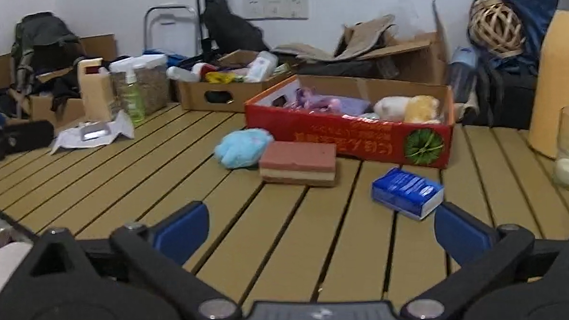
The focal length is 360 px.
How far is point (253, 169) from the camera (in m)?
0.50
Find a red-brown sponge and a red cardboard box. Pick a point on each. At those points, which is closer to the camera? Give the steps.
Red-brown sponge: at (298, 162), depth ≈ 46.0 cm
Red cardboard box: at (346, 142), depth ≈ 52.6 cm
Depths: 46.0 < 52.6
Closer: red-brown sponge
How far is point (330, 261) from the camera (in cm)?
32.7
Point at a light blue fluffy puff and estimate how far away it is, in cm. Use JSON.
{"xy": [242, 147], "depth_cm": 50.1}
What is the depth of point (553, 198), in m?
0.40
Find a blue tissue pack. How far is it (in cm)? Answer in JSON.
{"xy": [407, 192], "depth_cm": 39.4}
